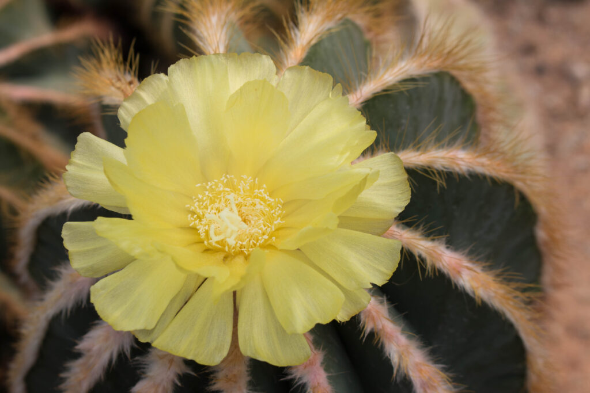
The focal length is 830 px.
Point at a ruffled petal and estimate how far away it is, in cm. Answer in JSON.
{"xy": [318, 144], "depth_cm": 13.2}
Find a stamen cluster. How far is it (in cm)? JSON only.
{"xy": [236, 214], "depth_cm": 13.1}
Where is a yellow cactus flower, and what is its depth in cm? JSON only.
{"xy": [235, 209], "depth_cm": 13.2}
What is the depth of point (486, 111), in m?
0.183
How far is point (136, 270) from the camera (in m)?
0.129
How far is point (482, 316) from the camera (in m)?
0.160
